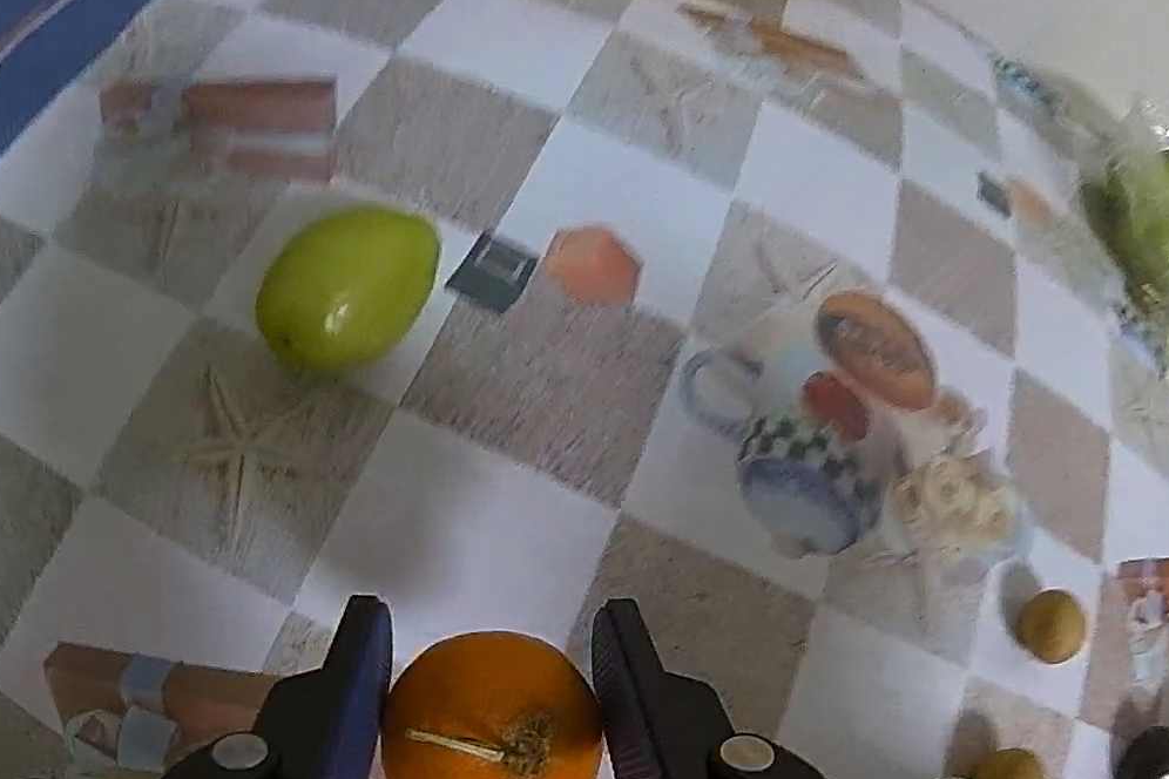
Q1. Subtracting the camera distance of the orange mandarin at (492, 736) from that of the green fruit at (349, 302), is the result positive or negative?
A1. positive

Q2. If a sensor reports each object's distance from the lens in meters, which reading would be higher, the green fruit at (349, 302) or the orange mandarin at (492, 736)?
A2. the green fruit

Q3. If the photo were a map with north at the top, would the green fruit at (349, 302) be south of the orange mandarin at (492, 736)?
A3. no

